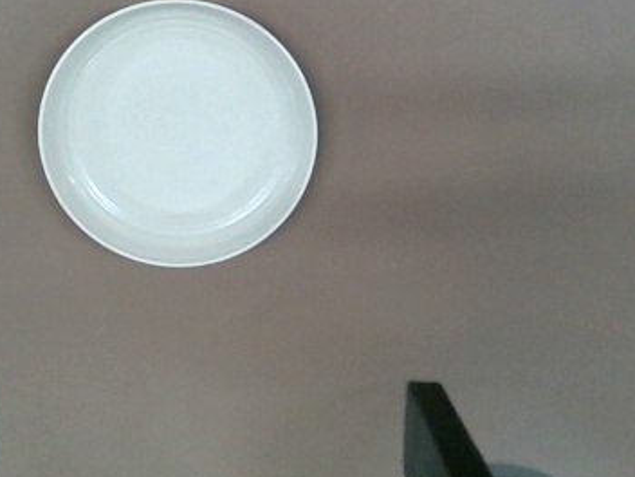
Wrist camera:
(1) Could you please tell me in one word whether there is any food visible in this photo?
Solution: No
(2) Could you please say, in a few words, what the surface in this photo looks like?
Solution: A plain, brownish-grey flat surface
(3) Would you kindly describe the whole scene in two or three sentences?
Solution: A round, pale plate with nothing on it sits at the upper left of a plain brownish-grey surface. At the bottom edge, right of centre, a dark angular piece that is probably part of the gripper pokes into view. The rest of the surface is bare, with some soft shading across it.
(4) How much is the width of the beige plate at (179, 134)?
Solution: Roughly 7.9 inches
